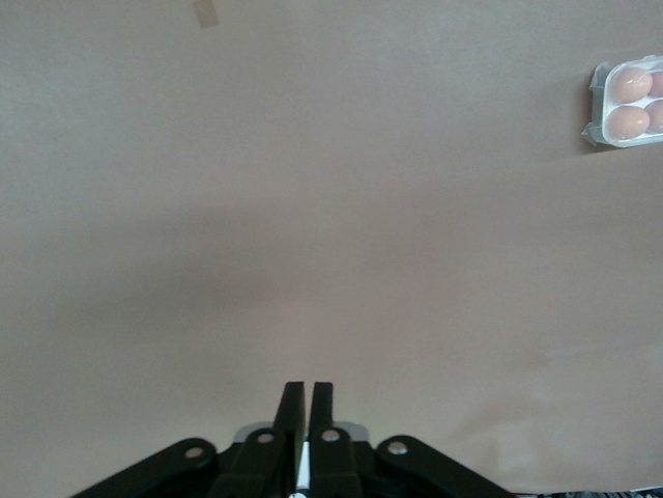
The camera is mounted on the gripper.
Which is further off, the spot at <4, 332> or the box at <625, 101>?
The spot at <4, 332>.

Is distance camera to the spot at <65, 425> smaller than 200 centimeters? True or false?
True.

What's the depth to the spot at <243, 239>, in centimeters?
56.4 centimeters.

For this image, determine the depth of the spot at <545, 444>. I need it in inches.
28.4 inches.

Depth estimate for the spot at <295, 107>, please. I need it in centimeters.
51.2 centimeters.

